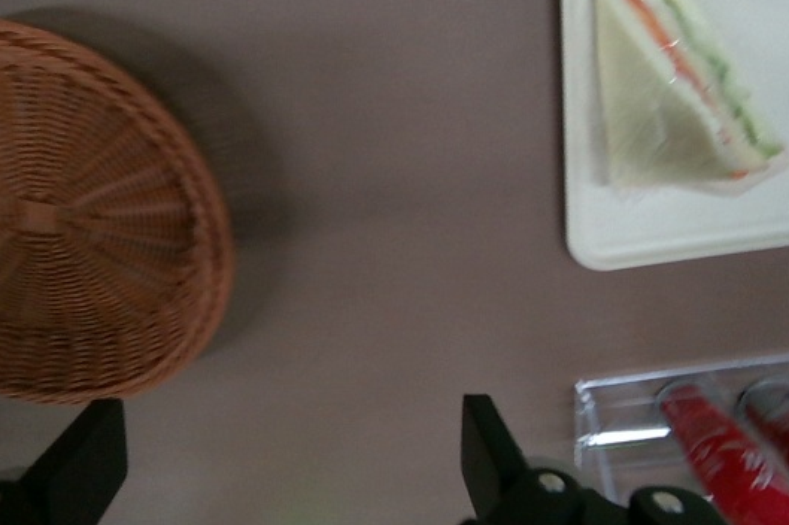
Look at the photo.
<question>how far left right up down to get on the wrapped sandwich seen at (679, 91)
1: 22.5 centimeters to the left and 9.4 centimeters down 2: 22.5 centimeters to the left and 9.4 centimeters up 3: 22.5 centimeters to the right and 9.4 centimeters up 4: 22.5 centimeters to the right and 9.4 centimeters down</question>
<answer>3</answer>
<question>Lateral offset, tool tip to the basket seen at (41, 211)?
1: 23.0 centimeters to the left 2: 23.0 centimeters to the right</question>
<answer>1</answer>
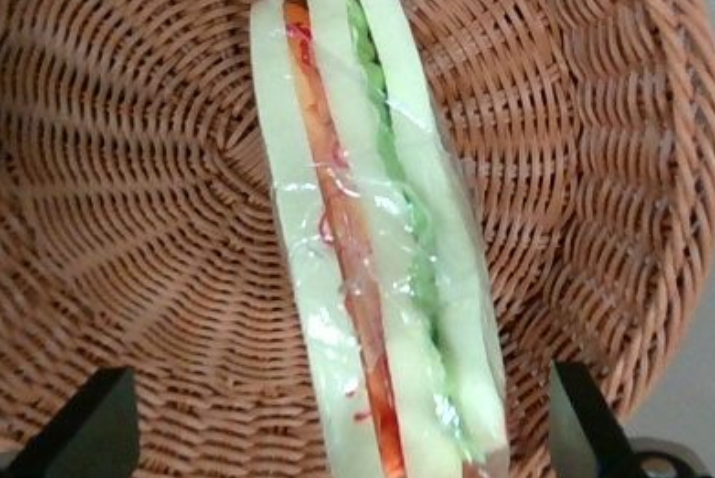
<question>how far left right up down to get on the wicker seen at (70, 97)
1: 12.2 centimeters to the right and 5.1 centimeters down 2: 12.2 centimeters to the left and 5.1 centimeters down 3: 12.2 centimeters to the left and 5.1 centimeters up 4: 12.2 centimeters to the right and 5.1 centimeters up</question>
<answer>3</answer>
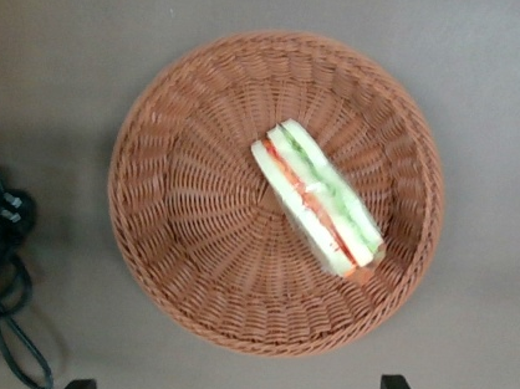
<question>how far left right up down to get on the sandwich seen at (316, 199)
1: 2.3 centimeters to the right and 3.4 centimeters down 2: 2.3 centimeters to the left and 3.4 centimeters up 3: 2.3 centimeters to the left and 3.4 centimeters down 4: 2.3 centimeters to the right and 3.4 centimeters up</question>
<answer>4</answer>
